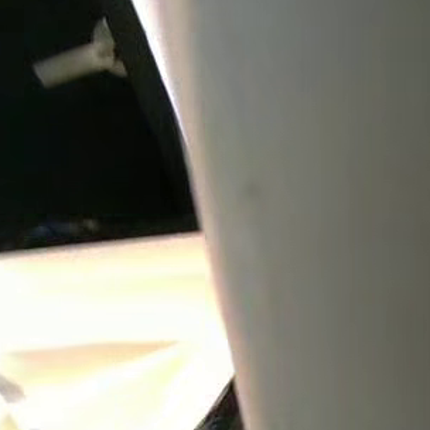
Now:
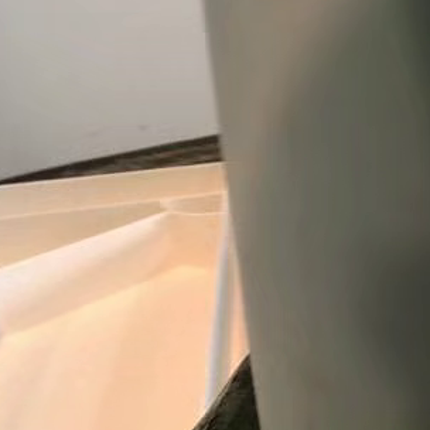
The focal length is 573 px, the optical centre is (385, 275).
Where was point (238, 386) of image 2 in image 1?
on the gripper
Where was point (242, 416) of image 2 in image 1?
on the gripper
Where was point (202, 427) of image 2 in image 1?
on the gripper
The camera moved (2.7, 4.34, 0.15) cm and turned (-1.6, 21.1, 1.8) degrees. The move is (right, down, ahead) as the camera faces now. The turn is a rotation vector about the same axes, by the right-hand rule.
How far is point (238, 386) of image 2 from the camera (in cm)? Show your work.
Same point in image 1: it moves with the camera, so can't triangulate
Depth by eye: about 7.1 cm
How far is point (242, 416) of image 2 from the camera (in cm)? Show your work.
Same point in image 1: it moves with the camera, so can't triangulate
Depth by eye: about 6.6 cm
